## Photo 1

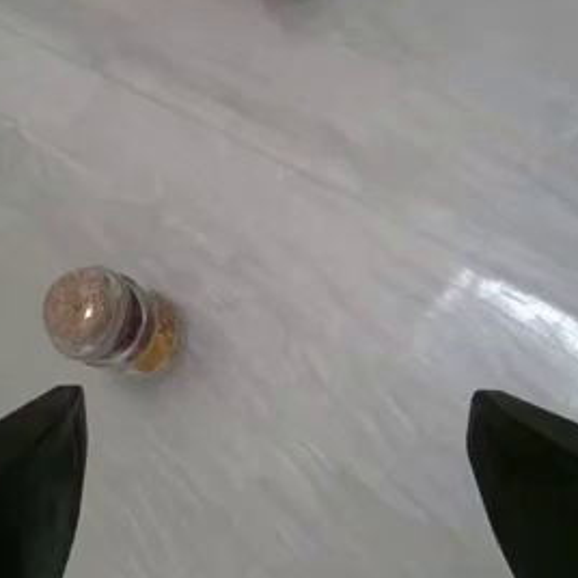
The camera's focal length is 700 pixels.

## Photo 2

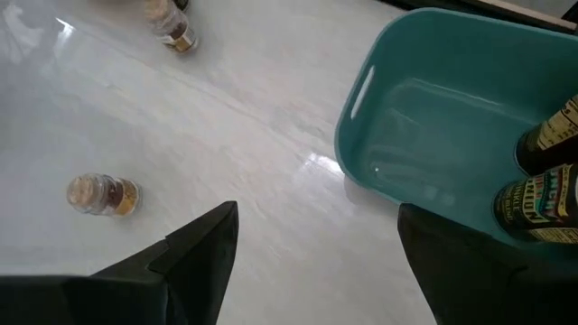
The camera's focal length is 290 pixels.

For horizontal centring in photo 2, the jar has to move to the right.
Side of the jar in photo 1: left.
